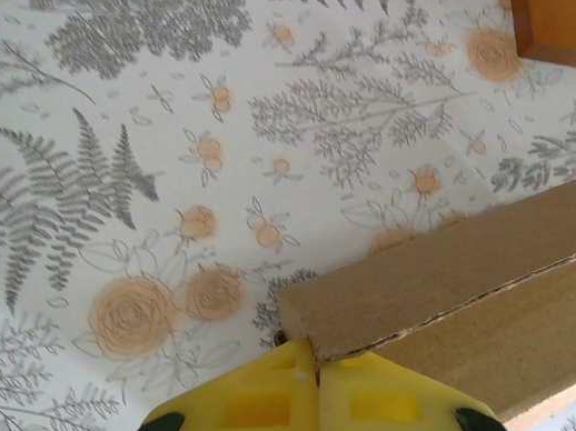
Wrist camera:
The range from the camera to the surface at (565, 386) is 10 centimetres.
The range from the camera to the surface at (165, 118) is 25 centimetres.
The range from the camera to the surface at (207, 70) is 27 centimetres.
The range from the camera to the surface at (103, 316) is 22 centimetres.
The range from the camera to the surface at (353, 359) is 8 centimetres.
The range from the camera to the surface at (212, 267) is 24 centimetres.
